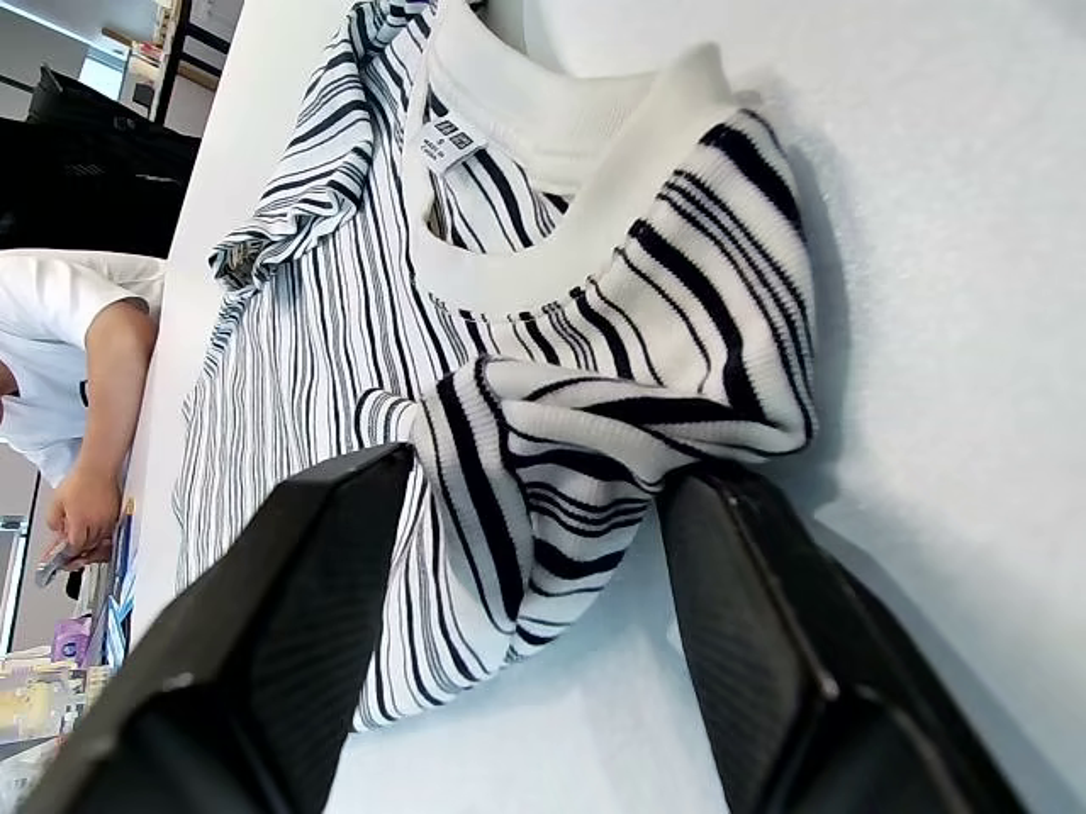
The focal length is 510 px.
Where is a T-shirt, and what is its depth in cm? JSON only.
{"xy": [526, 272], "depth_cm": 12.8}
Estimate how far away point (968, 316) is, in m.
0.072
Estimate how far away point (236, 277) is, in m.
0.321
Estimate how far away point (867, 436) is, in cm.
7.9
